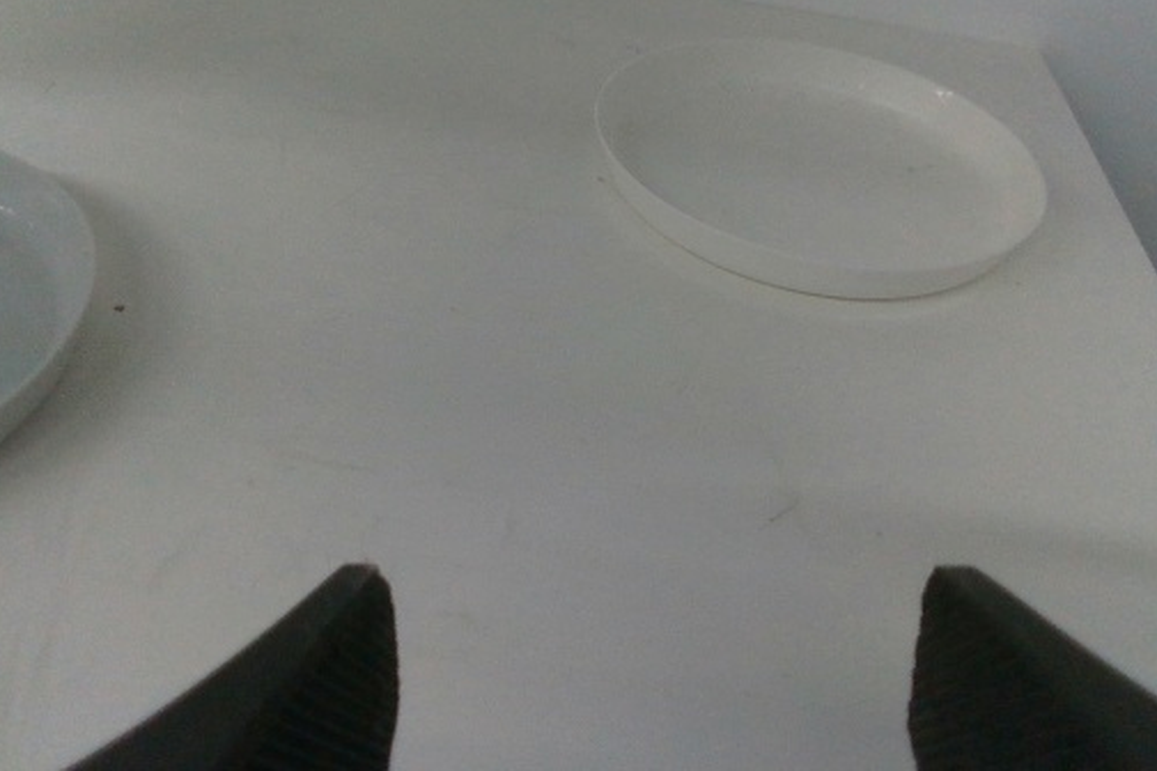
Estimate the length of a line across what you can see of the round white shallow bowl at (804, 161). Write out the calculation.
True span ~ 18.0 cm
Opposite edges: (595, 115), (1036, 225)
Apparent span = sqrt((1036 - 595)**2 + (225 - 115)**2) = 455 px
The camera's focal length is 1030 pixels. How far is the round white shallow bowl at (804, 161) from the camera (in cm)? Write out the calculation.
Distance = focal length * true span / apparent span = 1030 * 18.0 / 455 = 40.7 cm
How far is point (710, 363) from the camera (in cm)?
33.5
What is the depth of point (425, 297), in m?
0.345
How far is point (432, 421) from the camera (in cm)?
30.0
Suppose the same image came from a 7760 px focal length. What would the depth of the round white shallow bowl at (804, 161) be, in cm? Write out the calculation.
Distance = focal length * true span / apparent span = 7760 * 18.0 / 455 = 307.0 cm
